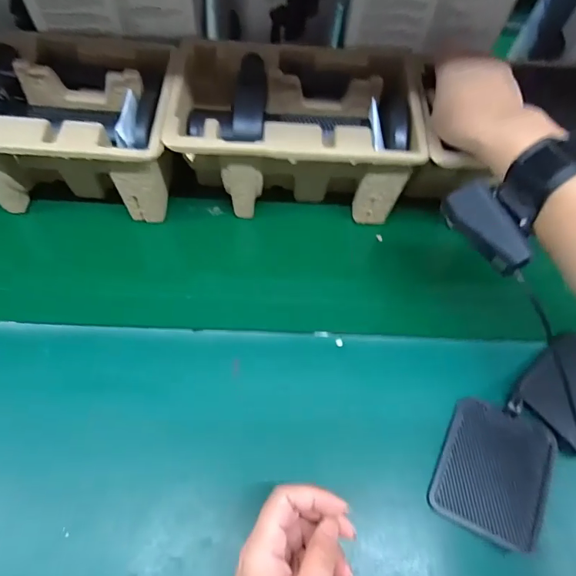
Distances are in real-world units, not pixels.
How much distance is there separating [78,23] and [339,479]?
0.468m

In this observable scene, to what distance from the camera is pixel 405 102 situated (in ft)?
1.337

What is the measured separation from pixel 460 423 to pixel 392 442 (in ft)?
0.197

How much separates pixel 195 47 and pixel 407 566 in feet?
1.549

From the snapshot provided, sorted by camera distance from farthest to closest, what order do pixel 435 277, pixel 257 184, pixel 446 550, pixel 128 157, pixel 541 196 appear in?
pixel 435 277, pixel 257 184, pixel 128 157, pixel 446 550, pixel 541 196

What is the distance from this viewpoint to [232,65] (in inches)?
17.08

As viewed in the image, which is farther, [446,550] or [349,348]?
[349,348]

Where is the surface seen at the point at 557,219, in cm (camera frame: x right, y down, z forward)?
(17.5, -4.5, 28.8)

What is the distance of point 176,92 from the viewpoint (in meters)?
0.389

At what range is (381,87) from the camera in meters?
0.417

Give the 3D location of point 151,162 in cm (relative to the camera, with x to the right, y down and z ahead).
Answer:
(-11.5, -10.6, 37.1)

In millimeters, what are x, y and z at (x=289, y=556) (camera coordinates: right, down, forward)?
(1, 179, 295)

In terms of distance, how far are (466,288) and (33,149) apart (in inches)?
17.31

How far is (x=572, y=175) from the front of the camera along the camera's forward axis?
0.283 m

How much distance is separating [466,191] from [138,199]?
290 mm

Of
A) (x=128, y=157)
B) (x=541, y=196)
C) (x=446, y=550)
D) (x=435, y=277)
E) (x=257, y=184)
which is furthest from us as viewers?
(x=435, y=277)

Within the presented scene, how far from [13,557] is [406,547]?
11.03 inches

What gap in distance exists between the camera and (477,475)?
0.349m

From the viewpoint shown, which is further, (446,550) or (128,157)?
(128,157)

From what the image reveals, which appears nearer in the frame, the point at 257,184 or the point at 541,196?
the point at 541,196

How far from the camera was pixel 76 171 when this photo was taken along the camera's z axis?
43.1 centimetres

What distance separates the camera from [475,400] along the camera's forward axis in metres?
0.373

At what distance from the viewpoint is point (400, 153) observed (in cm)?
37.3
